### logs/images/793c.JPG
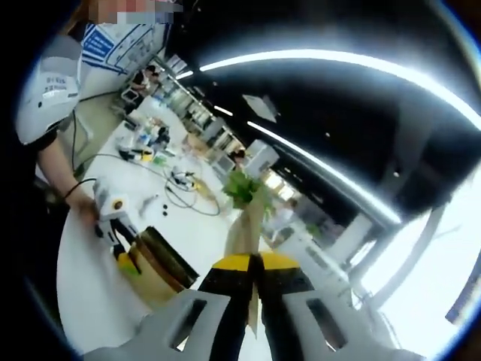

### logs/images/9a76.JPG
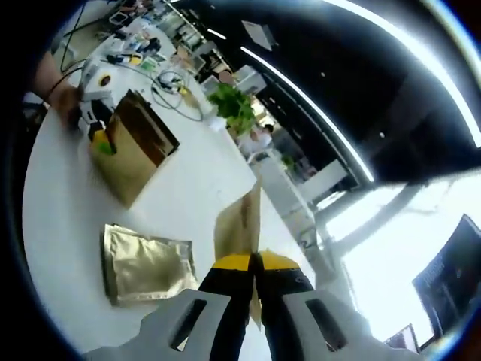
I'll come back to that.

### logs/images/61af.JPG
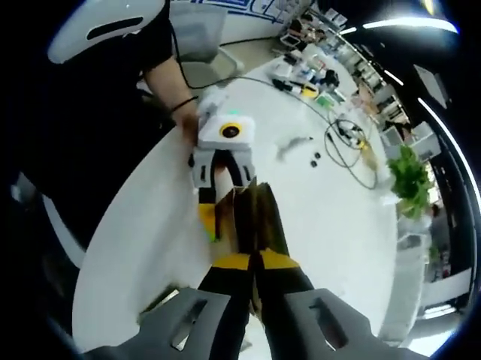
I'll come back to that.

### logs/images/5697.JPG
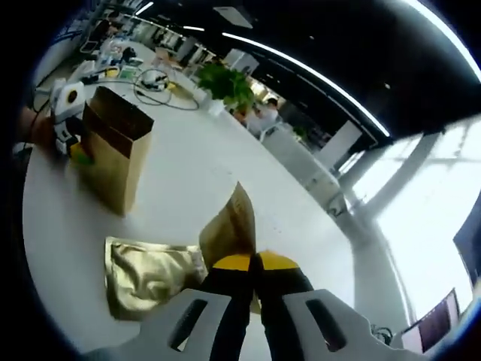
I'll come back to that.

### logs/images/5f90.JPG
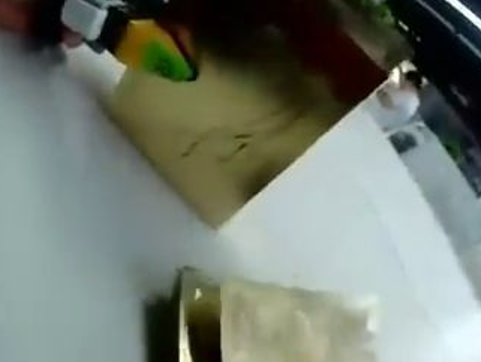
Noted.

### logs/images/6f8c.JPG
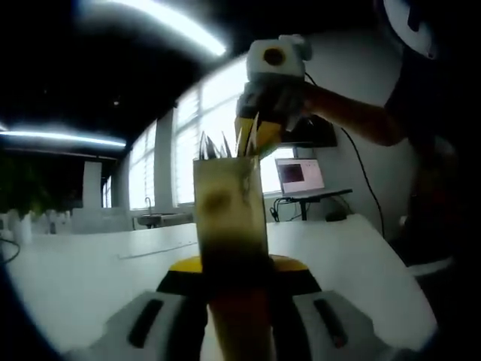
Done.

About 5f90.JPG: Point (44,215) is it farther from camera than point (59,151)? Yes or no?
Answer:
no
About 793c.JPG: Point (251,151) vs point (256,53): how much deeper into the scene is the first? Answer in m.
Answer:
Approximately 3.82 metres.
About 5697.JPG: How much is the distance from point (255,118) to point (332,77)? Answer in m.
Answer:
2.47 metres or so.
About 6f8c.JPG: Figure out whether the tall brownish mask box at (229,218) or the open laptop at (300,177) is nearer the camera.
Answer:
Closer: the tall brownish mask box
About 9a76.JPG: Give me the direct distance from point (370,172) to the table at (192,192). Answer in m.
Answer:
I'd say 4.56 metres.
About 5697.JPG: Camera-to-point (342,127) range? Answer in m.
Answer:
It's 4.56 metres away.
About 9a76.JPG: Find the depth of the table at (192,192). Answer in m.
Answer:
It's about 0.44 metres away.
